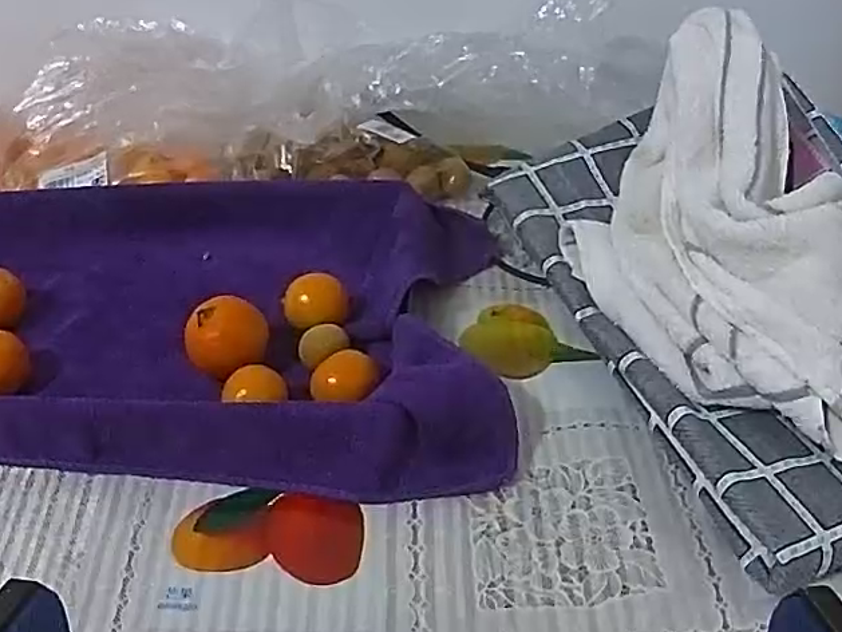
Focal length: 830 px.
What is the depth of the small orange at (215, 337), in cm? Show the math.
True size ≈ 4.3 cm
Edges: (186, 352), (263, 315)
Size in the image = √((263 − 186)² + (352 − 315)²) = 85 px
Depth = focal length × true size / size in the image = 830 × 4.3 / 85 = 42.0 cm
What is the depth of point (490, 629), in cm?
30.8
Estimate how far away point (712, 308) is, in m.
0.372
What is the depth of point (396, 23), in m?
0.584
